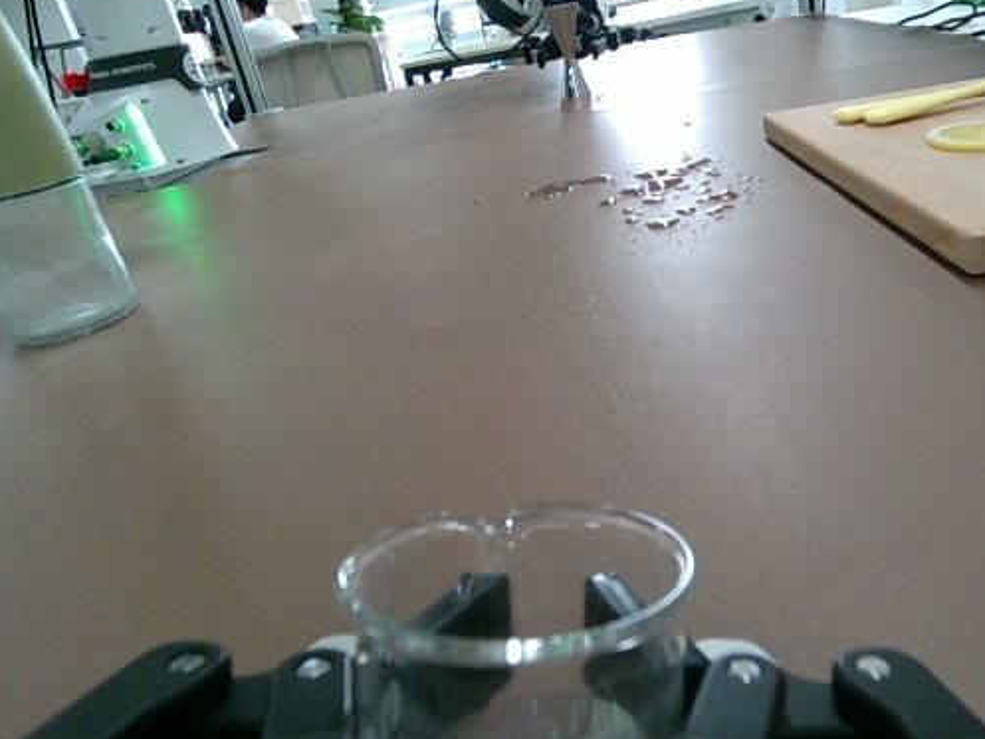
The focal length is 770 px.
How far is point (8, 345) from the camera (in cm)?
43.8
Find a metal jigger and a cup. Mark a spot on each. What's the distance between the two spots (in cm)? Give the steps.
Metal jigger: at (563, 16), depth ~ 95.5 cm
Cup: at (518, 670), depth ~ 10.6 cm
Offset in the image plane ~ 43.2 cm
Depth offset = 95.5 - 10.6 = 84.9 cm
Distance = sqrt(offset in the image plane**2 + depth offset**2) = sqrt(43.2**2 + 84.9**2) = 95.3 cm
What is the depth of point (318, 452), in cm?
26.8
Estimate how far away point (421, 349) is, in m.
0.337
